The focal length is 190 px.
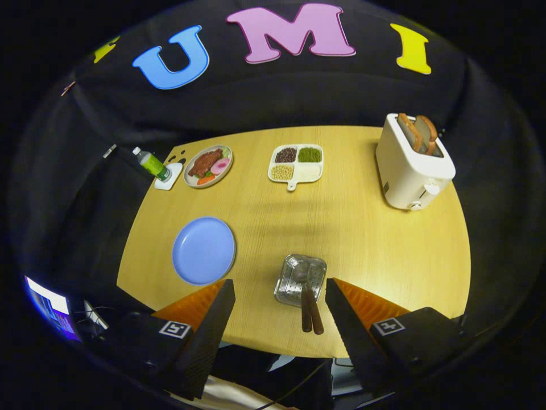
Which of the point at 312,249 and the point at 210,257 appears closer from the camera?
the point at 312,249

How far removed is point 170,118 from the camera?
0.695 meters

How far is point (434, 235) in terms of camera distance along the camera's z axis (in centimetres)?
31.9

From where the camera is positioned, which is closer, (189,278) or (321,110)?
(189,278)

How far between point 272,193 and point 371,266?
33.6 cm

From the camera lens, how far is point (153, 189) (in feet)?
2.368

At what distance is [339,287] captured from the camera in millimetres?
121

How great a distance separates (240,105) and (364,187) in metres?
0.578

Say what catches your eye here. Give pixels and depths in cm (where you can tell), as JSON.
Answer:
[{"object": "pale wooden table", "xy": [367, 245], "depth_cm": 36.5}, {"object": "wire cutlery holder", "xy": [300, 279]}, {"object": "bare blue plate", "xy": [203, 250], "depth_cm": 46.9}]

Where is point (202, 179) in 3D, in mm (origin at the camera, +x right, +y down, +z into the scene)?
(-251, -105, 630)

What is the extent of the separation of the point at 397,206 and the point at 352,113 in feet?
1.579

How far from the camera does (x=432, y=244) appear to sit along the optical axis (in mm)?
310

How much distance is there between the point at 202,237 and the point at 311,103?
64.8cm

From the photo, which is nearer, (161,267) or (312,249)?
(312,249)

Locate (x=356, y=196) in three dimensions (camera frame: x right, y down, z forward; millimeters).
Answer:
(213, -26, 442)

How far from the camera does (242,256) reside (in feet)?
1.423

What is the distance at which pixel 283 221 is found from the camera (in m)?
0.461

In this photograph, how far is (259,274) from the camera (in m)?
0.397
